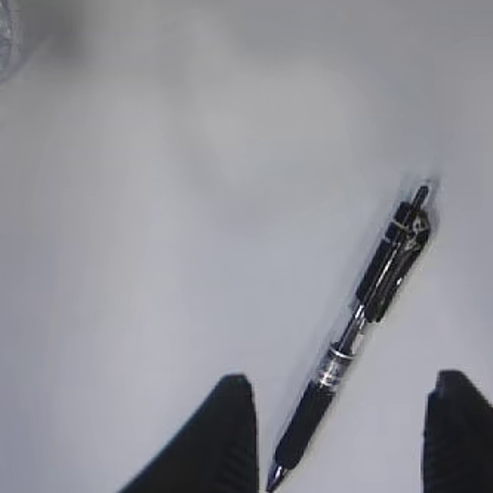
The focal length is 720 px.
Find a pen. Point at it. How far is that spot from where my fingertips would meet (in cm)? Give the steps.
Where the fingertips would meet: at (336, 393), depth: about 12.1 cm
Pen: at (364, 323), depth: about 29.3 cm
Forward = object depth - fingertip depth = 29.3 - 12.1 = 17.2 cm
Right of the fingertips: about 1.0 cm
Down from the fingertips: about 0.8 cm
Distance = sqrt(forward^2 + right^2 + down^2) = sqrt(17.2^2 + 1.0^2 + 0.8^2) = 17.2 cm
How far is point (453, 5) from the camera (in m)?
0.272
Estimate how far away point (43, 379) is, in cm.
34.8
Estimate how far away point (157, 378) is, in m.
0.330
